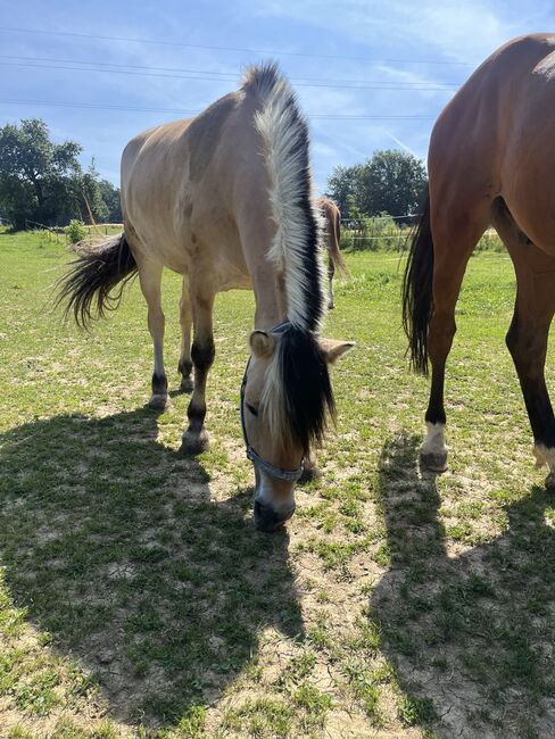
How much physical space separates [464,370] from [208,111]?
12.0 ft

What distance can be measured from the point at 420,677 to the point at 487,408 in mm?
2918

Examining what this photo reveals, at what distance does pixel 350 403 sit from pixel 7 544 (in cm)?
290

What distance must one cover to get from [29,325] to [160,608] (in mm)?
6559

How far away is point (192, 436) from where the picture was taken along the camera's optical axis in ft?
11.4

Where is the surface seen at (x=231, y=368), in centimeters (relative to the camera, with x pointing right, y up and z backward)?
(-51, 1, -536)

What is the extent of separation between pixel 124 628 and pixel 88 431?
2195 millimetres

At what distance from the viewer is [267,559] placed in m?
2.33

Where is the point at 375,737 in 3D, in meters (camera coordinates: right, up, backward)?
(0.30, -1.14, -1.48)

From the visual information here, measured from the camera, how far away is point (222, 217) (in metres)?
3.04

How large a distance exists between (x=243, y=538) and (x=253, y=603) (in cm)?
48

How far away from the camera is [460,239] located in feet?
9.43

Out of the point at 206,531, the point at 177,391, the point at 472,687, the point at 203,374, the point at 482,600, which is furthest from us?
the point at 177,391

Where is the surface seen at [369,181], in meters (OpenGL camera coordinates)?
(11.85, 24.36, -62.22)

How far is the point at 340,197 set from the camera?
66.2m

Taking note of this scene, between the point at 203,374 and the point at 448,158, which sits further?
the point at 203,374

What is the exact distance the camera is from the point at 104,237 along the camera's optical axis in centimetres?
518

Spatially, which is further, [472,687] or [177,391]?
[177,391]

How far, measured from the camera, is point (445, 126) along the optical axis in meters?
2.93

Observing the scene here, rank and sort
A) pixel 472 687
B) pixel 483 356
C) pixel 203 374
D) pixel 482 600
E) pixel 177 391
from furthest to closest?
pixel 483 356 > pixel 177 391 > pixel 203 374 > pixel 482 600 > pixel 472 687

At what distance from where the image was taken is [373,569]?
227 cm

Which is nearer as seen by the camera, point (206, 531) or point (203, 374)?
point (206, 531)

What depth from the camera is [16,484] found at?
298 cm
